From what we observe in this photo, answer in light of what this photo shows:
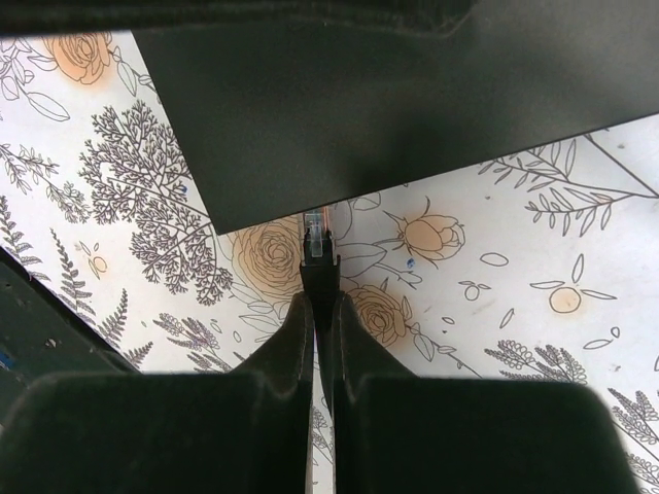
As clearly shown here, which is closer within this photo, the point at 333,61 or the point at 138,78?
the point at 333,61

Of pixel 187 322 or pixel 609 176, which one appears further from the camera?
pixel 187 322

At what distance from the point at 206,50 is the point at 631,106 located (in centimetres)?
10.1

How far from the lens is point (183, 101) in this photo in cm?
11.2

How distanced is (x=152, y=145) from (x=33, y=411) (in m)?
0.137

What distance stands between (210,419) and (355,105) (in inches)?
3.41

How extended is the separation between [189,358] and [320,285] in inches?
3.40

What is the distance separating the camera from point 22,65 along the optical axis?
15.6 cm

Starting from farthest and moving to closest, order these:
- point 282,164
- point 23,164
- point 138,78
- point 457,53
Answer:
point 23,164
point 138,78
point 282,164
point 457,53

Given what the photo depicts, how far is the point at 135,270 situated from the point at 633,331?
0.189 meters

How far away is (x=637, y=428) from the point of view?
0.136 metres

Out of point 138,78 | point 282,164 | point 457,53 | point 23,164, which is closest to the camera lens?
point 457,53

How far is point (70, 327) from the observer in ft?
0.691

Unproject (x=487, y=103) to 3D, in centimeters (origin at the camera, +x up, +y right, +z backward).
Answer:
(3.4, 3.6, -9.2)

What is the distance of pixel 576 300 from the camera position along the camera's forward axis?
127mm

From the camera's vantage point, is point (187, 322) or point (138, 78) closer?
point (138, 78)

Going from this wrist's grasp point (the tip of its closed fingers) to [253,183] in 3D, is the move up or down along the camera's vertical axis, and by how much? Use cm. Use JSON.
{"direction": "up", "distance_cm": 3.9}

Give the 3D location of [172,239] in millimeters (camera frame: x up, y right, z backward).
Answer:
(5, -64, -165)

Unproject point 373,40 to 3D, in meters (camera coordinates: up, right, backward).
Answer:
(0.049, 0.010, -0.094)

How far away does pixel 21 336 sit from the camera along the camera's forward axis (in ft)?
0.735

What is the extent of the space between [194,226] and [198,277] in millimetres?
22

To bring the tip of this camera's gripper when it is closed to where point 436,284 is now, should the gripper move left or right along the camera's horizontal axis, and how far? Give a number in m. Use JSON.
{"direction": "right", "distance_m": 0.038}

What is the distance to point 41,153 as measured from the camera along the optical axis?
16.9 centimetres

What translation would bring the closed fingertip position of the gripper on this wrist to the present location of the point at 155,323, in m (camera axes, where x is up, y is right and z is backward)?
(-0.014, -0.078, -0.036)

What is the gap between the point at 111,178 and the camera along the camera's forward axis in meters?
0.163

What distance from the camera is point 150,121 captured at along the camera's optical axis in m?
0.148

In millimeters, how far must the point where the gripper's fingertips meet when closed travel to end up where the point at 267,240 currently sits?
32
